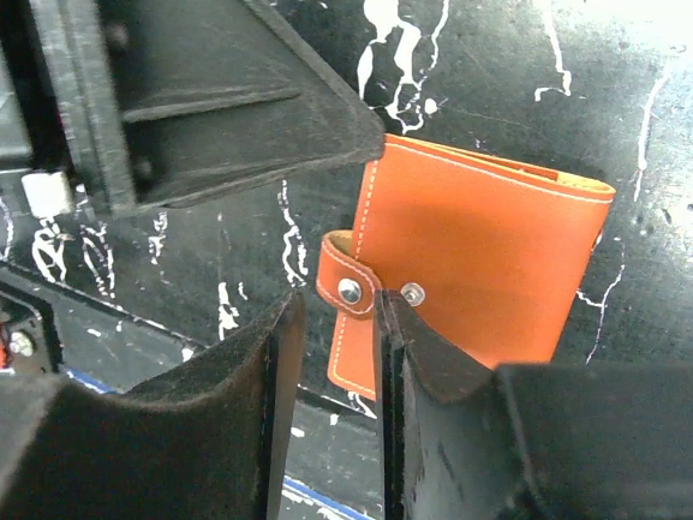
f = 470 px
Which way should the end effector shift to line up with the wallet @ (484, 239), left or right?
Right.
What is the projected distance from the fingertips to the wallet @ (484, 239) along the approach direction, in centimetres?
1.2 centimetres.
